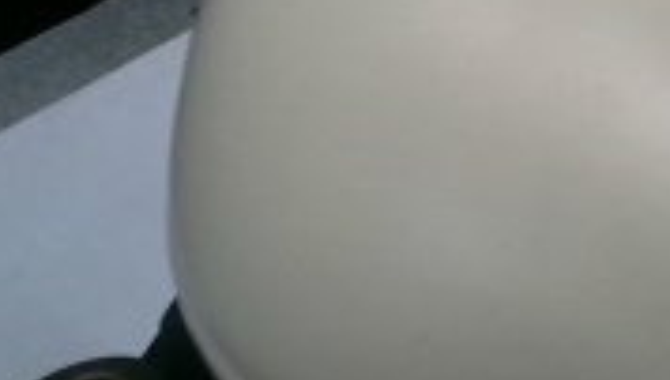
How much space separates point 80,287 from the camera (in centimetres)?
37.8

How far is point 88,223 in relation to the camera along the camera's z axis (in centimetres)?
40.4

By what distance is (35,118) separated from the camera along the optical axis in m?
0.457

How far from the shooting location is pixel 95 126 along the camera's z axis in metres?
0.449

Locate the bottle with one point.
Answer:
[619, 171]

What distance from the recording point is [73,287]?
14.91 inches

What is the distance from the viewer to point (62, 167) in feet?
1.409

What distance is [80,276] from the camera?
0.383 m

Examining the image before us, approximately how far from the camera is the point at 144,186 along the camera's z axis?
1.369 feet
